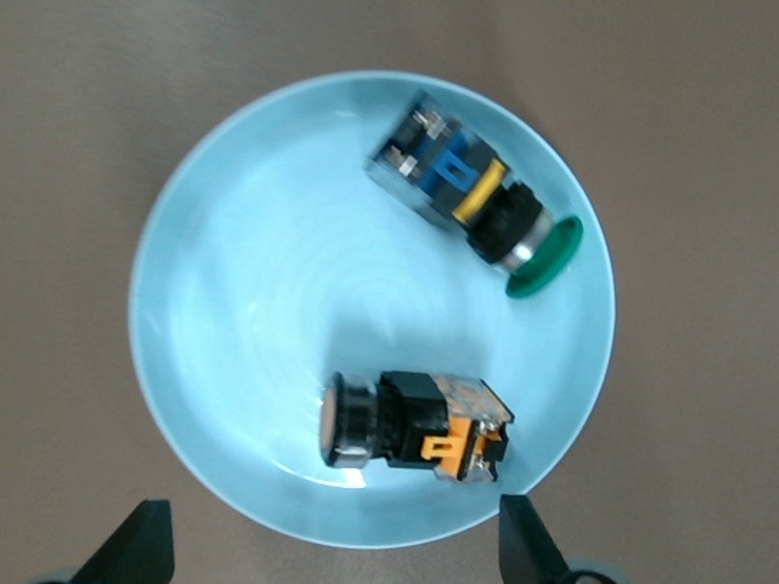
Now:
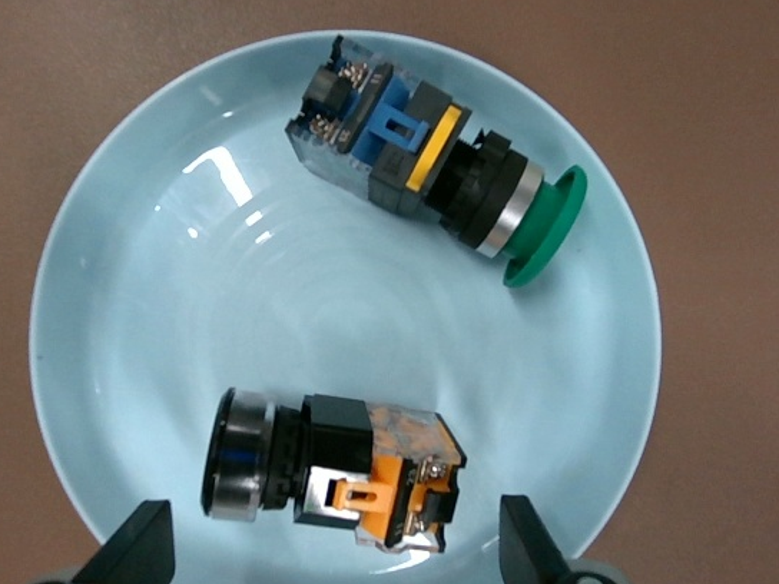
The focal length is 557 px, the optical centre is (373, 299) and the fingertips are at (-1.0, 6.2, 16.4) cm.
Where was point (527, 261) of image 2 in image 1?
[529, 282]
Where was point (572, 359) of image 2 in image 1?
[542, 354]
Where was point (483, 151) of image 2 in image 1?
[512, 197]
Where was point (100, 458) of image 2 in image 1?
[172, 377]
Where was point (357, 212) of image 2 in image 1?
[399, 215]
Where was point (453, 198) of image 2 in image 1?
[484, 227]
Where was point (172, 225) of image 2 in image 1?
[250, 202]
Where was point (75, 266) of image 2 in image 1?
[169, 227]
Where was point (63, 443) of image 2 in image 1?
[149, 362]
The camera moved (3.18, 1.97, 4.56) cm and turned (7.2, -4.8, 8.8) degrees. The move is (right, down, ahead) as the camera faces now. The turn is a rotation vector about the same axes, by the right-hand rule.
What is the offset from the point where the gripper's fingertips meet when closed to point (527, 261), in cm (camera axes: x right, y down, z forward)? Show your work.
In image 1: (529, 282)
Lens distortion: small
Corrected for the turn = (529, 282) rotated by (-7.2, 4.8, -8.8) degrees = (582, 324)
Shift in y = 324 - 261 = 63 px
Pixels from centre = 324 - 299 = 25 px
Depth = (focal length * move down - pixels from centre * move ahead) / shift = (557 * 1.97 - 25 * 4.56) / 63 = (1097.29 - 114) / 63 = 983.29 / 63 = 15.6 cm
Right of the camera = (x - centre x) * depth / focal length = (527 - 373) * 15.6 / 557 = 4.3 cm
Down from the camera = (y - centre y) * depth / focal length = (261 - 299) * 15.6 / 557 = -1.1 cm
Offset = (right, down, depth) - fingertips = (4.3, -1.1, 15.6) - (-1.0, 6.2, 16.4) = (5.3, -7.3, -0.8) cm
Would closing now pinch that exact spot? no
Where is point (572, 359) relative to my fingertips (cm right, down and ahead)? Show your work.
In image 1: (542, 354)
Lens distortion: small
Corrected for the turn = (542, 354) rotated by (-7.2, 4.8, -8.8) degrees = (610, 397)
Shift in x = 610 - 572 = 38 px
Pixels from centre = 610 - 373 = 237 px
Depth = (focal length * move right - pixels from centre * move ahead) / shift = (557 * 3.18 - 237 * 4.56) / 38 = (1771.26 - 1080.72) / 38 = 690.54 / 38 = 18.2 cm
Right of the camera = (x - centre x) * depth / focal length = (572 - 373) * 18.2 / 557 = 6.5 cm
Down from the camera = (y - centre y) * depth / focal length = (359 - 299) * 18.2 / 557 = 2.0 cm
Offset = (right, down, depth) - fingertips = (6.5, 2.0, 18.2) - (-1.0, 6.2, 16.4) = (7.5, -4.2, 1.8) cm
Would closing now pinch that exact spot? no
